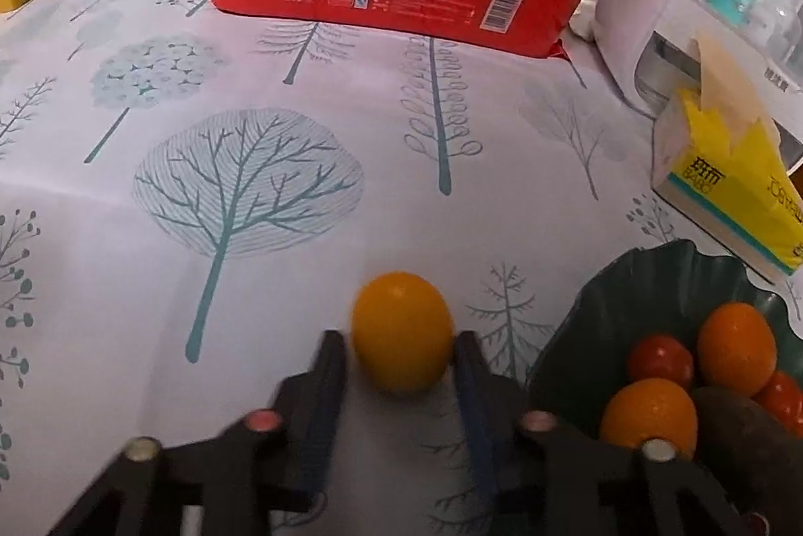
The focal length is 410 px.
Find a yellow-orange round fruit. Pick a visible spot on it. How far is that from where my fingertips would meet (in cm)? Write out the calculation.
Where the fingertips would meet: at (401, 349), depth ≈ 12.9 cm
Yellow-orange round fruit: at (402, 331), depth ≈ 11.1 cm
Ahead = object depth - fingertip depth = 11.1 - 12.9 = -1.8 cm
Right of the fingertips ≈ 0.0 cm
Down from the fingertips ≈ -1.0 cm
Distance = √(ahead² + right² + down²) = √((-1.8)² + 0.0² + (-1.0)²) = 2.1 cm
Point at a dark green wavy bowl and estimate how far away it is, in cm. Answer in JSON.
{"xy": [572, 331], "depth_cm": 12.0}
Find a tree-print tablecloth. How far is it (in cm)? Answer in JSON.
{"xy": [236, 175], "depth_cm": 16.4}
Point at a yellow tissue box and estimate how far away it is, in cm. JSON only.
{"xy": [727, 182], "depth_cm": 19.2}
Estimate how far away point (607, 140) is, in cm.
25.1
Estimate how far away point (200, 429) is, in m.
0.103
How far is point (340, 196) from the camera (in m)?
0.169
